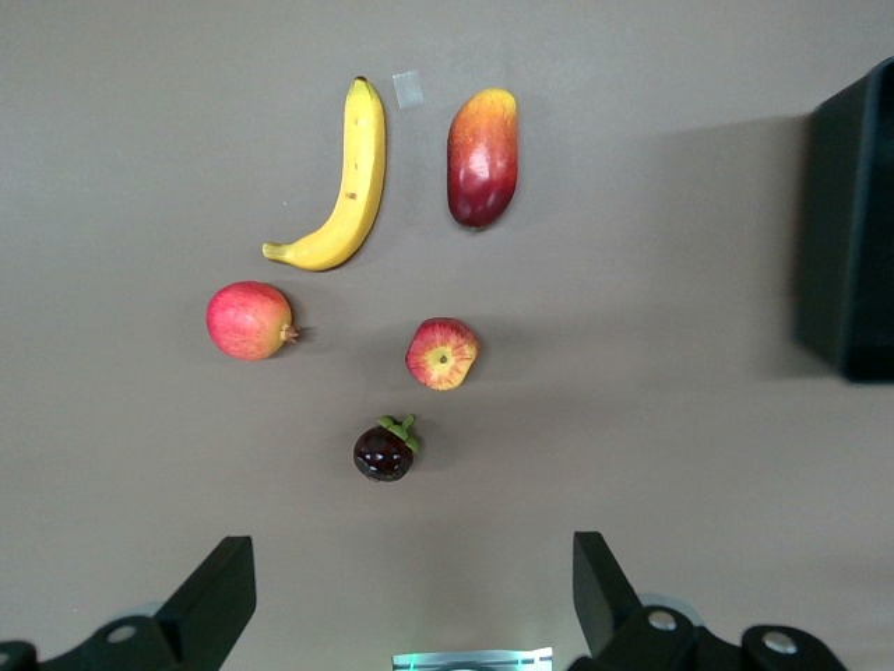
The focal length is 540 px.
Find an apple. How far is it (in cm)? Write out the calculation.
Pixel: (442, 352)
Edges: (425, 385), (458, 320)
Apparent span = sqrt((458 - 425)^2 + (385 - 320)^2) = 73 px
Actual span ≈ 6.9 cm
Depth = focal length * actual span / apparent span = 540 * 6.9 / 73 = 51.0 cm
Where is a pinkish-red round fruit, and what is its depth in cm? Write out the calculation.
Pixel: (249, 313)
Edges: (210, 334), (289, 306)
Apparent span = sqrt((289 - 210)^2 + (334 - 306)^2) = 84 px
Actual span ≈ 7.6 cm
Depth = focal length * actual span / apparent span = 540 * 7.6 / 84 = 48.9 cm
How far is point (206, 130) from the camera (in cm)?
52.4
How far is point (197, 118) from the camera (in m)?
0.521
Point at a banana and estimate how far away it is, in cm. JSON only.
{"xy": [333, 243], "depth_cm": 50.9}
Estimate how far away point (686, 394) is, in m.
0.565
